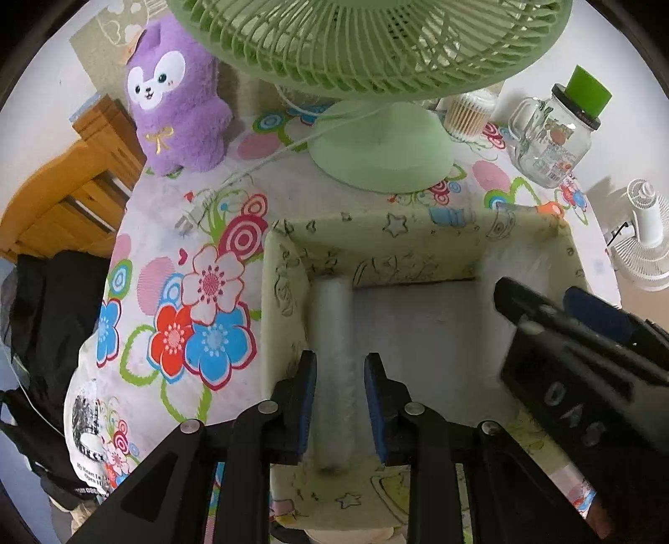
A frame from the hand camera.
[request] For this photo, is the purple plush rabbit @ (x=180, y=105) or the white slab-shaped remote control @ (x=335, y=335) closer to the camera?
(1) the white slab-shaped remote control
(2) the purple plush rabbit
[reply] (1) the white slab-shaped remote control
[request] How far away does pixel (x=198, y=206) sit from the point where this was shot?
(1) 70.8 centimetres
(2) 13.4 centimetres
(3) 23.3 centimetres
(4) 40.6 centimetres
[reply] (3) 23.3 centimetres
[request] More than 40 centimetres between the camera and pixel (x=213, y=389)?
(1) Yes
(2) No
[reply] (2) No
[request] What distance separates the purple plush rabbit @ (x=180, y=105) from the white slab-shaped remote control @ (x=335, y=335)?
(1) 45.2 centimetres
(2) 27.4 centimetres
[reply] (2) 27.4 centimetres
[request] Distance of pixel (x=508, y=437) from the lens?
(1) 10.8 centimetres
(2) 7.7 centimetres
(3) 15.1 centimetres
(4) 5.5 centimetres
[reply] (4) 5.5 centimetres
